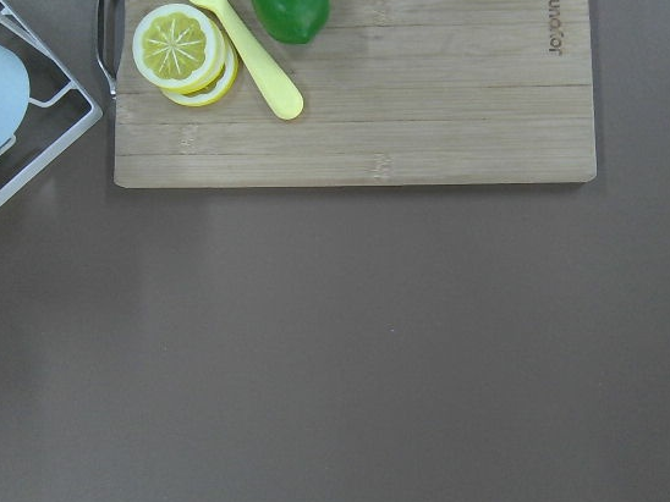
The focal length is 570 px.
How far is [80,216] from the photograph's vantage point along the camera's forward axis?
409 millimetres

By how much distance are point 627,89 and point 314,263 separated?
0.250m

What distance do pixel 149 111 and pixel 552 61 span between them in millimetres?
277

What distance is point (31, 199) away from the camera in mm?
412

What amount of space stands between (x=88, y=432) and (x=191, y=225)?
16.0 cm

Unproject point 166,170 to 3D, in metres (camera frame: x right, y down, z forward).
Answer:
(-0.115, -0.055, 0.393)

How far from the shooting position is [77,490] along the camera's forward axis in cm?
39.5

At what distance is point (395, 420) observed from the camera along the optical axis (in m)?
0.385

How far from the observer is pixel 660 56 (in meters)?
0.392

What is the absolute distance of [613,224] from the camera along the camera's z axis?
386 mm

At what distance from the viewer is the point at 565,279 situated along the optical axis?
1.264ft

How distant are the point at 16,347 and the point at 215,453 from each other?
160mm

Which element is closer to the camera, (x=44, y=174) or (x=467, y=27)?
(x=467, y=27)

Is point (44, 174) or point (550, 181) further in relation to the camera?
point (44, 174)

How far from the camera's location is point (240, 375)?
0.394m

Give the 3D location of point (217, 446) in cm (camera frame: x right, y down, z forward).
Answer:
(-8.1, 13.4, 39.1)

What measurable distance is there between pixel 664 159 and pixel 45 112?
17.21 inches

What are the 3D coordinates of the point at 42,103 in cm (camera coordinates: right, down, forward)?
(-20.6, -10.4, 40.2)

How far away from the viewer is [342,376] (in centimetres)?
39.0

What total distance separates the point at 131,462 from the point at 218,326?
11.0 centimetres

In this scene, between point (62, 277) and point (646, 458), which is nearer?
point (646, 458)
